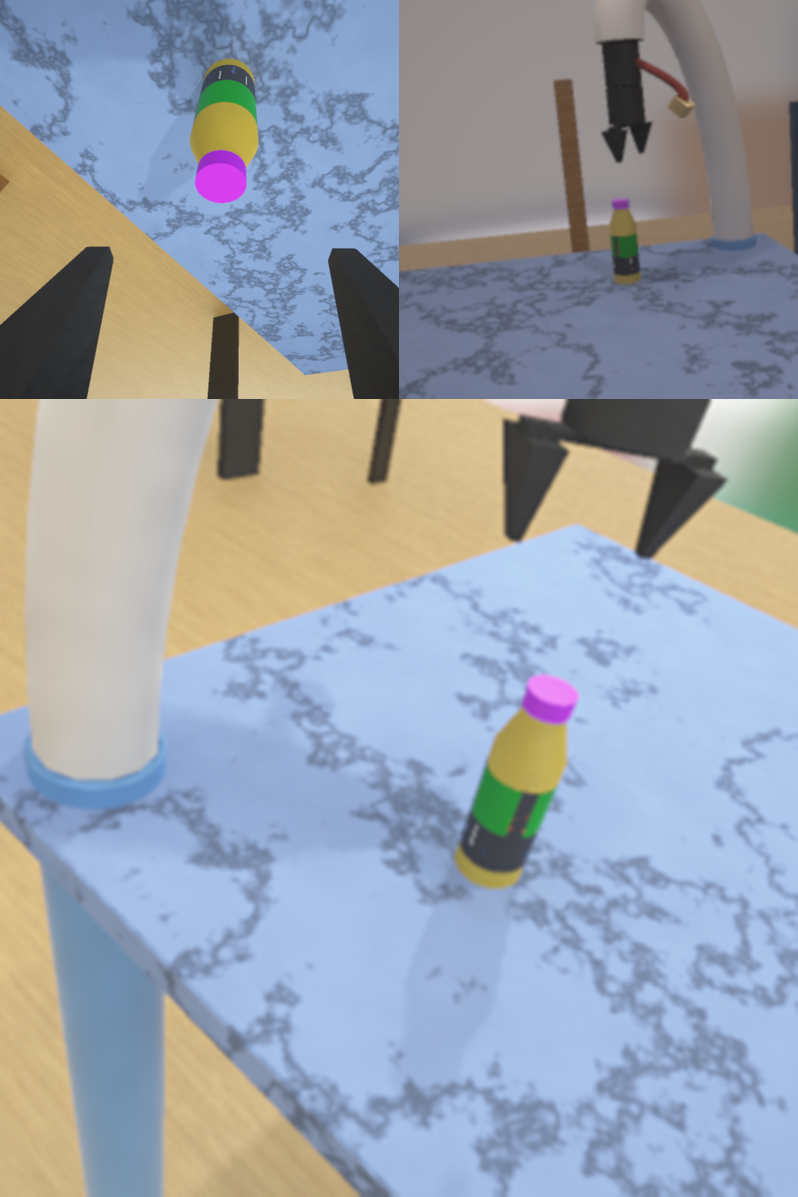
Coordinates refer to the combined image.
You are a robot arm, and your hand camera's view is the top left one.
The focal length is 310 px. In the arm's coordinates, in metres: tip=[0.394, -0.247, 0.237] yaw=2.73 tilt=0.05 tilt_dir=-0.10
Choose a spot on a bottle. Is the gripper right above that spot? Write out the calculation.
Bottle: pixel (224, 131)
Where the gripper would land: (234, 51)
Gap right in the image ~ -0.002 m
Gap up in the image ~ -0.011 m
Image right, in the arm's axes = (cos(yaw), sin(yaw)) = (cos(2.73), sin(2.73)) = (-0.916, 0.400)
Image up, in the arm's axes = (-sin(yaw), cos(yaw)) = (-0.400, -0.916)
Move = gap right * image right + gap up * image up = -0.002 * (-0.916, 0.400) + (-0.011) * (-0.400, -0.916) = (0.006, 0.009) m
Goal = tip + move = (0.394, -0.247) + (0.006, 0.009) = (0.400, -0.238) m
Distance to move = sqrt(0.006**2 + 0.009**2) = 0.011 m
Lined up (within 0.02 m)? 0.011 < 0.02, so yes
